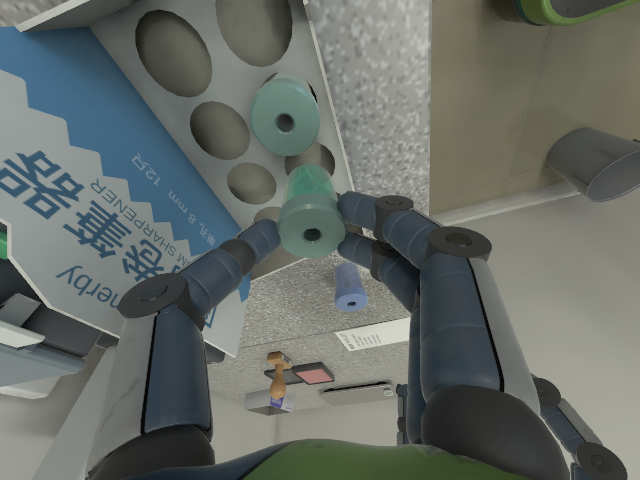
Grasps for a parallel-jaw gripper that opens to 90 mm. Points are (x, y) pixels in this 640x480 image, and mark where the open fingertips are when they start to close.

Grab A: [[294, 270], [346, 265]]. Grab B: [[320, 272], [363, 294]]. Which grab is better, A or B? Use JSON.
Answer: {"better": "B", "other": "slips"}

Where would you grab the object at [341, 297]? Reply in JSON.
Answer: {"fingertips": [[324, 284], [372, 277]]}

